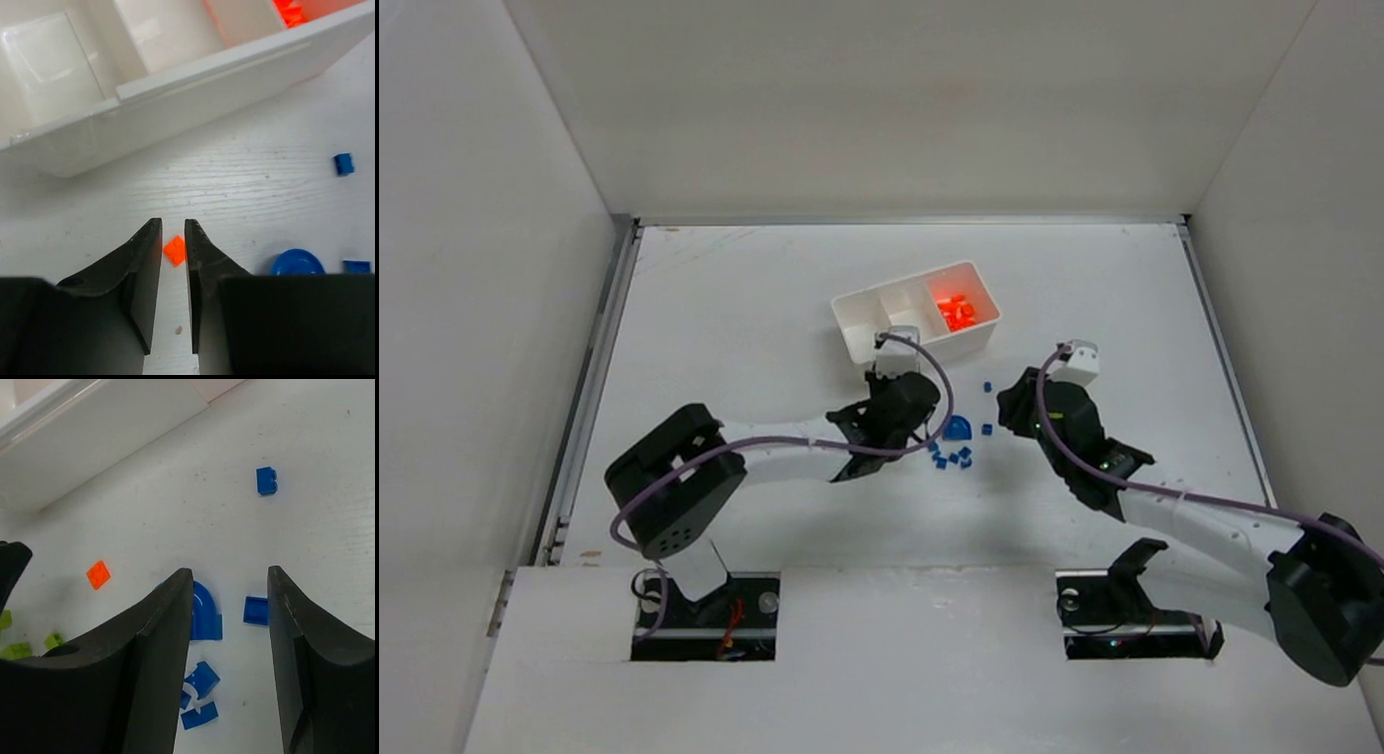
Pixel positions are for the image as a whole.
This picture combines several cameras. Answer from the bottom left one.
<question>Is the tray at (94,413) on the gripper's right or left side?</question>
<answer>left</answer>
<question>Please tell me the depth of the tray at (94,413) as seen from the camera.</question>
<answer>240 millimetres</answer>
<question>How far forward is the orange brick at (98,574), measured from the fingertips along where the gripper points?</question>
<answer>79 millimetres</answer>
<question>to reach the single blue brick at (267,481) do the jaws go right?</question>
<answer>yes</answer>
